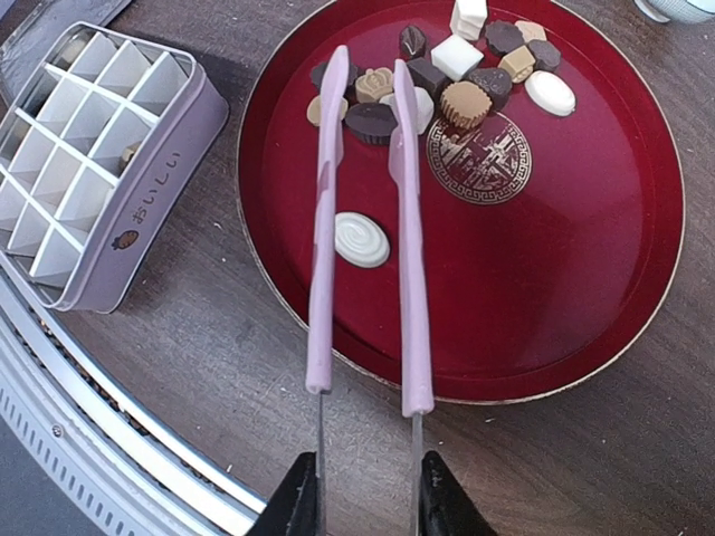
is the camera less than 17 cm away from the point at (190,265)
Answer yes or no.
No.
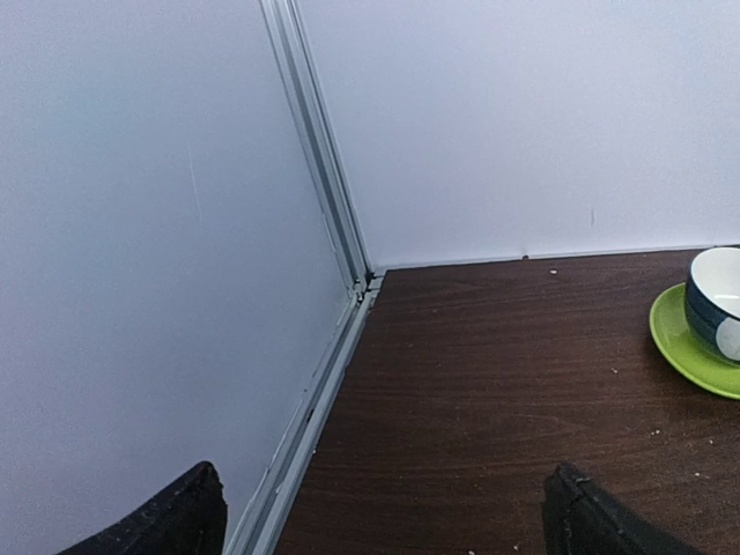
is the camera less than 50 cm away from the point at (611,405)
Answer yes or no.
Yes.
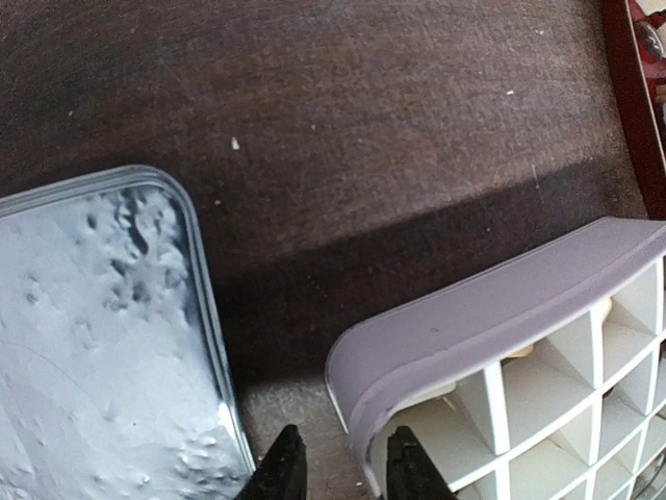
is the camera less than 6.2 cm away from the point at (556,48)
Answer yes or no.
No.
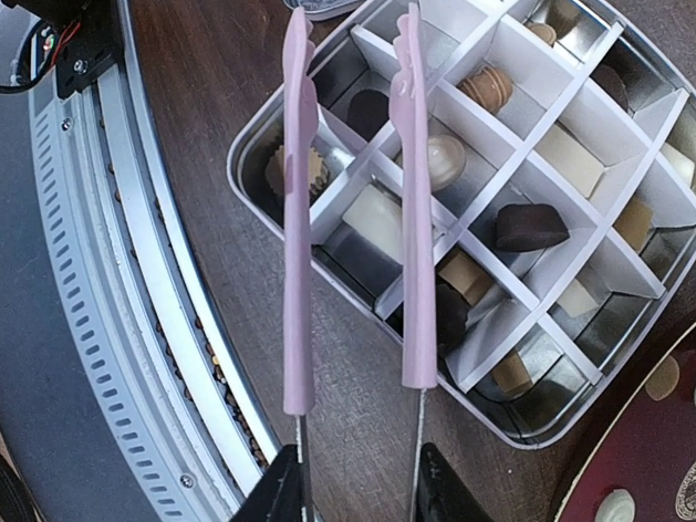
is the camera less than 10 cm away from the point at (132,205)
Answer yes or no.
No.
